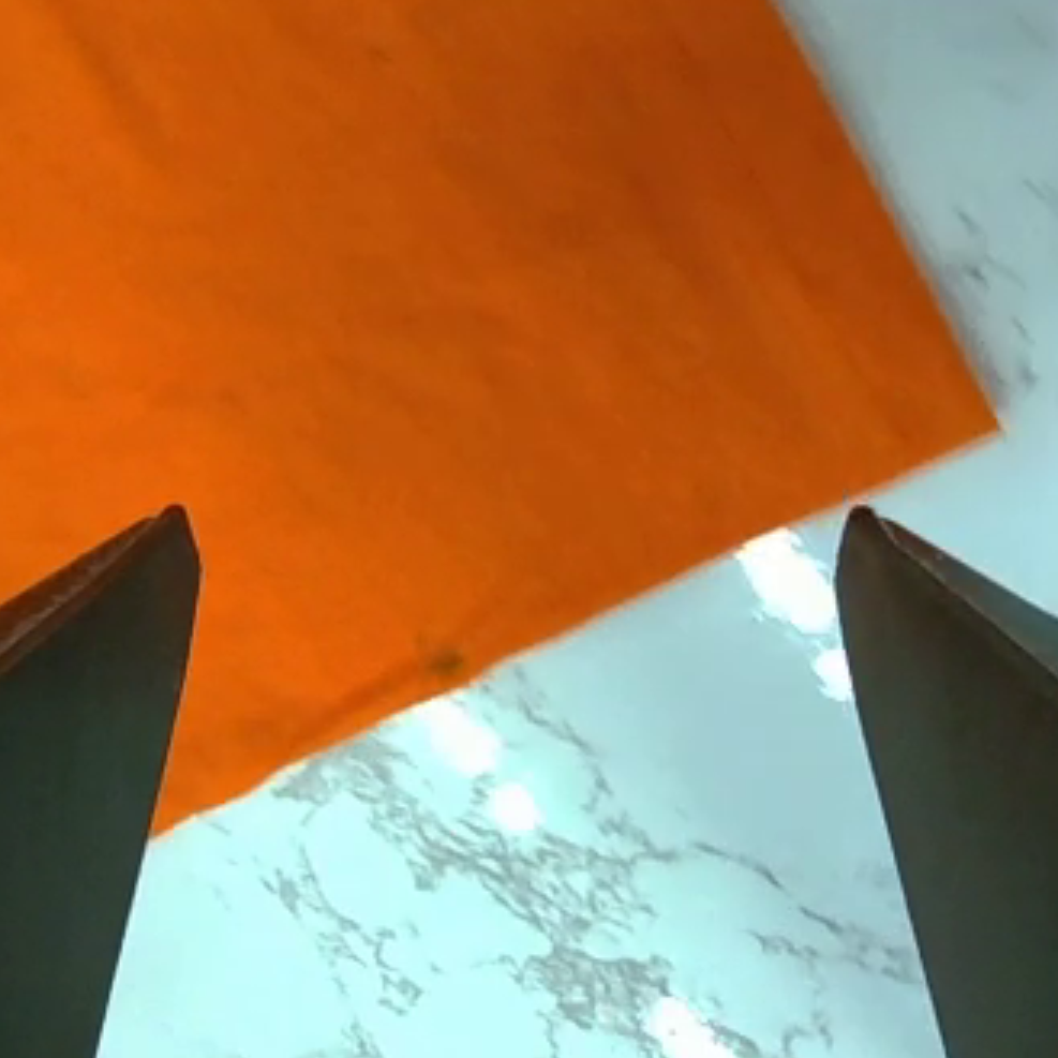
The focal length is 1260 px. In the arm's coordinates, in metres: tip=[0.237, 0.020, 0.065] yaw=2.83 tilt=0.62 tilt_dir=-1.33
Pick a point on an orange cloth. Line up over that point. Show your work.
Orange cloth: at (123, 53)
Where the gripper would land: (640, 385)
Error right in the picture ≈ -0.090 m
Error up in the picture ≈ 0.049 m
Picture right, in the arm's axes = (cos(yaw), sin(yaw)) = (cos(2.83), sin(2.83)) = (-0.952, 0.307)
Picture up, in the arm's axes = (-sin(yaw), cos(yaw)) = (-0.307, -0.952)
Move = error right × picture right + error up × picture up = -0.090 × (-0.952, 0.307) + 0.049 × (-0.307, -0.952) = (0.071, -0.074) m
Target = tip + move = (0.237, 0.020) + (0.071, -0.074) = (0.308, -0.054) m
Length of the move = √(0.071² + (-0.074)²) = 0.103 m
Already lined up (within 0.02 m)? 0.103 ≥ 0.02, so no
